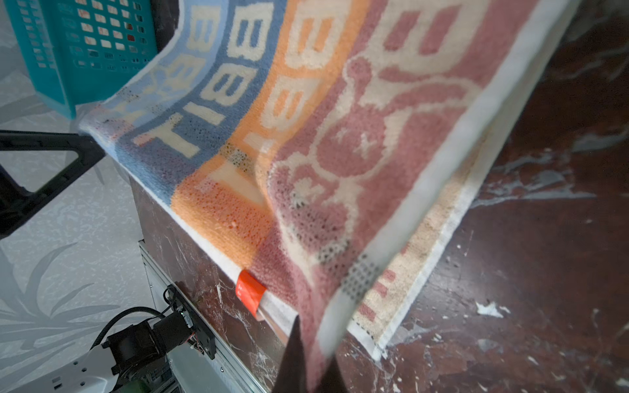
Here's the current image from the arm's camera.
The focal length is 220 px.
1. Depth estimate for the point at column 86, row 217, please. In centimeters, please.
56.8 cm
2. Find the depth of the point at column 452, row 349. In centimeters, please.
14.7 cm
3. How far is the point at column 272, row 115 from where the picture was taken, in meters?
0.141 m
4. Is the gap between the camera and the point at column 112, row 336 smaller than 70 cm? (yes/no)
Yes
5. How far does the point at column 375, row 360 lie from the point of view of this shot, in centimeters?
19.2 cm
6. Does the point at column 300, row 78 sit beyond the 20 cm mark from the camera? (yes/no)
No
